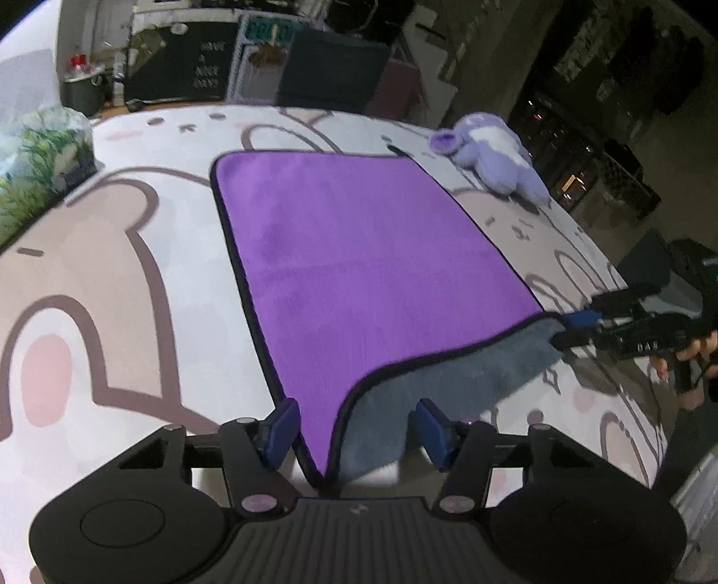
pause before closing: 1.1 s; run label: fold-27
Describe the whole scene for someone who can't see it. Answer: A purple cloth with a black edge lies on a table covered in a cartoon animal print, with its near edge folded over to show a grey side. A black gripper with two bluish-grey tips is in the foreground, and another black gripper is at the cloth's corner on the right. A plush toy and a pack with a plant print sit near the table's edges, with a cluttered room behind.
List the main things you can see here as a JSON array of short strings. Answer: ["cloth with a dark border", "table with a cartoon animal print", "plush toy", "pack with a green plant print", "black gripper in the foreground", "second black gripper at the right", "dark board with white lettering"]
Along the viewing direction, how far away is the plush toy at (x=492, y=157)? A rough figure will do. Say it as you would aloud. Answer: Forty-six centimetres
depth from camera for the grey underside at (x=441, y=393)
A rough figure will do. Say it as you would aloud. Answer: Twenty centimetres
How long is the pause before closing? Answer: 1.1 s
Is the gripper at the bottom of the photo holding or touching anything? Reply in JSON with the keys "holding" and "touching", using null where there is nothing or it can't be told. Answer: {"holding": null, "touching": null}
